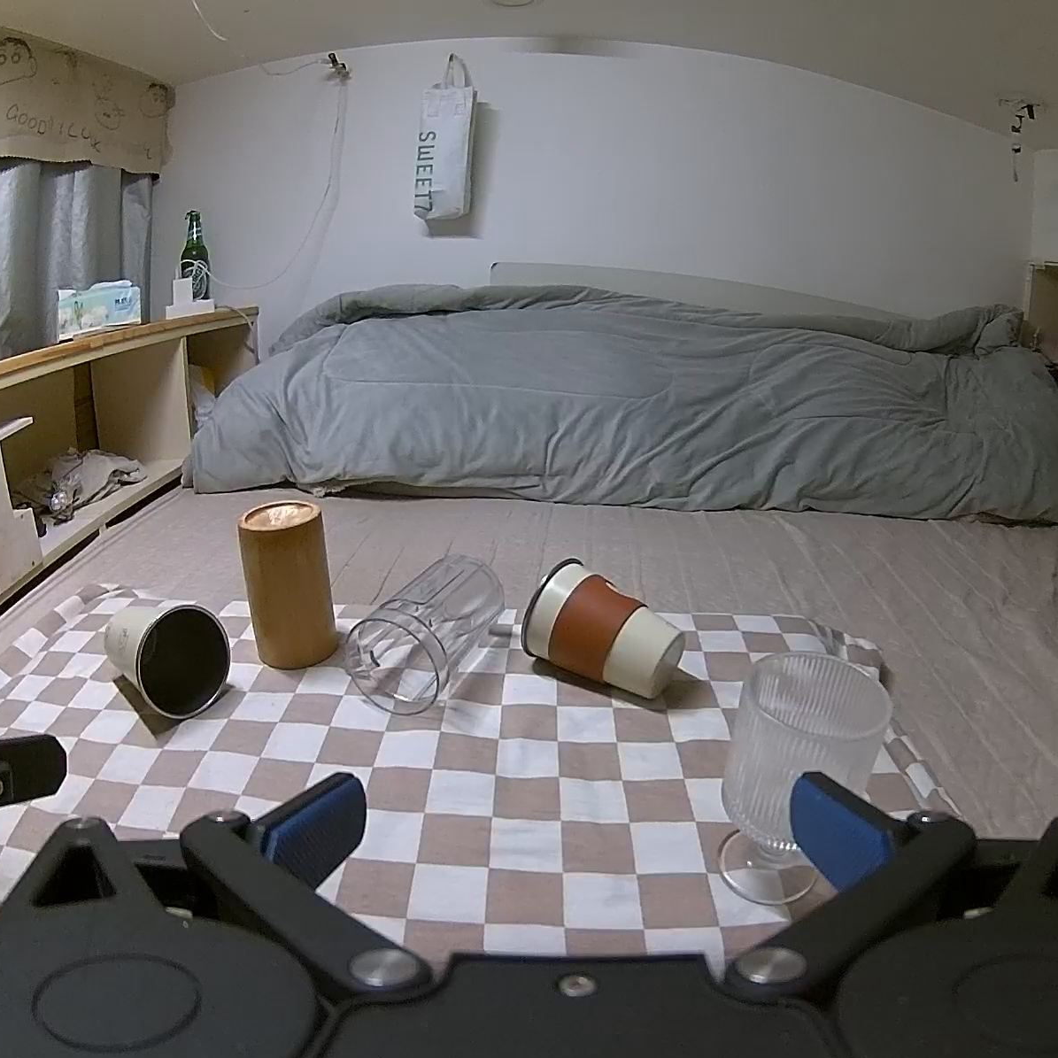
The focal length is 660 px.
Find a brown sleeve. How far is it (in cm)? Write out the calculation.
Position in the image: (596, 613)
Edge pixels: (567, 670), (612, 587)
Span in pixels = sqrt((612 - 567)^2 + (670 - 587)^2) = 94 px
Actual span ≈ 6.9 cm
Distance from the camera = focal length * actual span / span in pixels = 660 * 6.9 / 94 = 48.4 cm
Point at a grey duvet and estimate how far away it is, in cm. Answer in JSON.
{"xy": [536, 393], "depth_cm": 111.4}
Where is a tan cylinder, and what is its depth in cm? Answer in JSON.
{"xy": [281, 537], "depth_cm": 45.0}
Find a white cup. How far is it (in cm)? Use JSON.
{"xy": [173, 653], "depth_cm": 42.4}
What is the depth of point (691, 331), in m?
1.272
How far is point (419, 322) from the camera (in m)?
1.209
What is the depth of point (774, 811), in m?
0.293
